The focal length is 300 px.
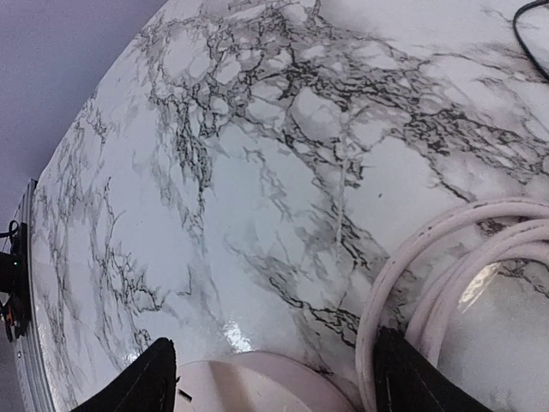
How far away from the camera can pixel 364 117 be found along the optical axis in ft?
0.438

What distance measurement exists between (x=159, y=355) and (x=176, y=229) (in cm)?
10.3

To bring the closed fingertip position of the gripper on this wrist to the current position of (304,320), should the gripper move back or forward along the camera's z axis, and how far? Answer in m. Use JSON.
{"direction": "forward", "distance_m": 0.024}

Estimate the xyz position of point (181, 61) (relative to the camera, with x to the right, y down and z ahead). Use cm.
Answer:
(-8.2, -13.5, 25.1)

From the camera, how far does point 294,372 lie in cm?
10.1

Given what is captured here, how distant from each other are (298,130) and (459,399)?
0.137m

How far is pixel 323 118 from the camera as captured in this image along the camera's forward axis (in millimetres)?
146

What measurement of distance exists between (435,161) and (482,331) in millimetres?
70

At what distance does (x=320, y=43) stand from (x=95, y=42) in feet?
1.458

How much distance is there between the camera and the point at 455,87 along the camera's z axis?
112 millimetres

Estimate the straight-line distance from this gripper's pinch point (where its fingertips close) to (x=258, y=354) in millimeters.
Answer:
26

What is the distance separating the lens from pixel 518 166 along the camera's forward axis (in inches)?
3.49

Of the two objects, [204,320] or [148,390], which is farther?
[204,320]

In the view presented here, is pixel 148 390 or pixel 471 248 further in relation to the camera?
pixel 471 248

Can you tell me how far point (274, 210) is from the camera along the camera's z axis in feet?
0.471

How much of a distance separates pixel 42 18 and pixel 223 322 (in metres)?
0.532

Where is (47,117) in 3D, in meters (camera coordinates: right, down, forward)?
(-0.406, -0.160, 0.427)

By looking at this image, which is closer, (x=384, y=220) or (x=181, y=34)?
(x=384, y=220)

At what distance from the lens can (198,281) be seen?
0.154m

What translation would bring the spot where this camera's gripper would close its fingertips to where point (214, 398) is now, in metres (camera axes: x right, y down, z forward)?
(-0.022, 0.023, 0.002)

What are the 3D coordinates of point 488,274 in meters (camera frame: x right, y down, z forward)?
(0.081, 0.026, 0.086)

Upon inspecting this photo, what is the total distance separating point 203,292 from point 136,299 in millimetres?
62

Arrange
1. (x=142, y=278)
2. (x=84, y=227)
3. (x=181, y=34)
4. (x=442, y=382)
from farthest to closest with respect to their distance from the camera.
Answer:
(x=181, y=34) > (x=84, y=227) > (x=142, y=278) > (x=442, y=382)

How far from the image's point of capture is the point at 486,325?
8.0 cm

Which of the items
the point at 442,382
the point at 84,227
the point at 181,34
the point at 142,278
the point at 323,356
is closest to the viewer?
the point at 442,382

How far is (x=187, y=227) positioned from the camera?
0.172 m

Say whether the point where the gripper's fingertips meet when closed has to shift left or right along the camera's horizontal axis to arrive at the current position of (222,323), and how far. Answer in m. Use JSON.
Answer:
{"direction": "left", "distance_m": 0.023}
